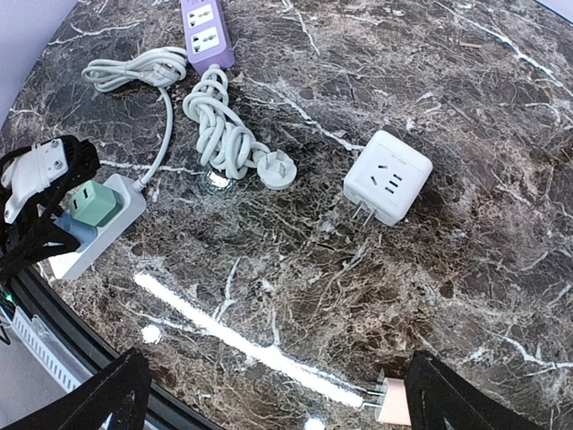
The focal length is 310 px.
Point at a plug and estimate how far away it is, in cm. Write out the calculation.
Pixel: (385, 181)
Edges: (354, 164), (413, 201)
Size in the image = sqrt((413 - 354)**2 + (201 - 164)**2) = 70 px
Real size ~ 5.5 cm
Distance = focal length * real size / size in the image = 310 * 5.5 / 70 = 24.4 cm
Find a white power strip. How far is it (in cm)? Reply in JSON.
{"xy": [68, 266], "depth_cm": 31.2}
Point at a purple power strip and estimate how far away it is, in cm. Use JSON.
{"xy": [208, 40], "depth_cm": 31.9}
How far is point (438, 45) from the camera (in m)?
0.295
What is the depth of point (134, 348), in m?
0.310
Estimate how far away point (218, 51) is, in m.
0.312
